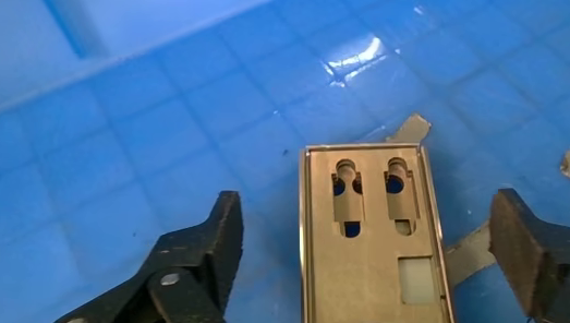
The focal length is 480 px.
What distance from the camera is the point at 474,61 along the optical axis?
244 millimetres

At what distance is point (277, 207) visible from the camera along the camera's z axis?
206mm

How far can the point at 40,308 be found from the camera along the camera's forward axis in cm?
19.1

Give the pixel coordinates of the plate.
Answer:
(378, 276)

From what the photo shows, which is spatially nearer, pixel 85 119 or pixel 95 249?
pixel 95 249

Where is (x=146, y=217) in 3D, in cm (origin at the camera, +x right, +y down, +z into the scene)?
(-5.9, 2.4, 21.0)

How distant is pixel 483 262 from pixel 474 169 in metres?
0.045

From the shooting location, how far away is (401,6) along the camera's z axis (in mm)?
272

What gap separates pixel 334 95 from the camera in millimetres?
239

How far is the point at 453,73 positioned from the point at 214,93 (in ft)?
0.405

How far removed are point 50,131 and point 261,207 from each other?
0.113m

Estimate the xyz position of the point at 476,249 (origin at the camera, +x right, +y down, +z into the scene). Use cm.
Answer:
(7.9, 3.6, 18.6)

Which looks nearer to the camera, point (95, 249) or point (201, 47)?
point (95, 249)

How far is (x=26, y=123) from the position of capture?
246 millimetres

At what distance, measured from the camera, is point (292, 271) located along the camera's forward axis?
18.9cm

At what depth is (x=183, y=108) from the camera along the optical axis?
0.242 metres

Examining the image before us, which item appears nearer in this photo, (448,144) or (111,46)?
(448,144)

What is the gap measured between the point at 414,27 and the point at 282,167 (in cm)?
11.5
